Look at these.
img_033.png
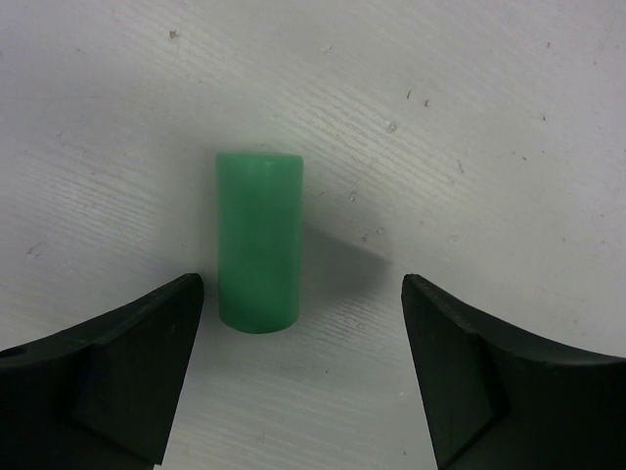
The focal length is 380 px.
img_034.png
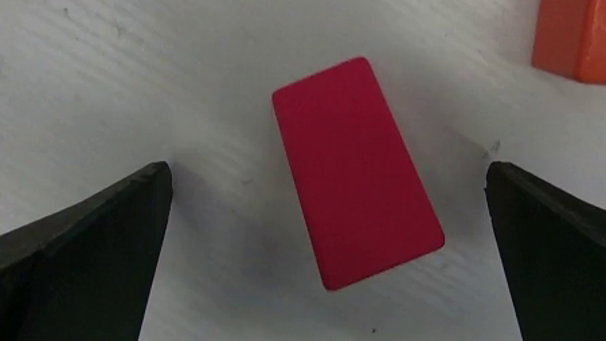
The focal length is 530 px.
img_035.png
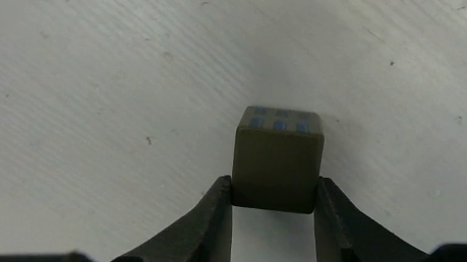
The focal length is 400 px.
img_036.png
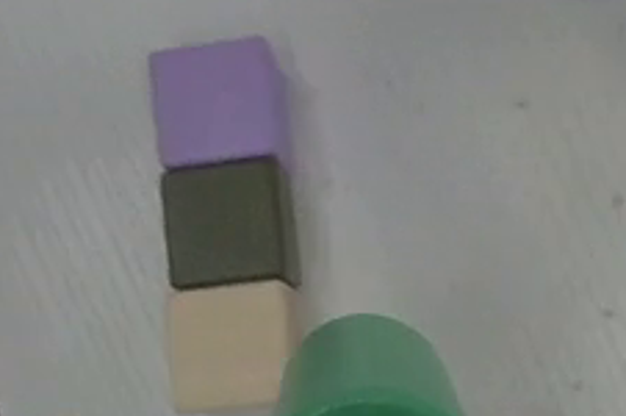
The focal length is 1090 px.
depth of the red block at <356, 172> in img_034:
12.8 cm
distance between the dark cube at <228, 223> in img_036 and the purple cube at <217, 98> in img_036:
3.1 cm
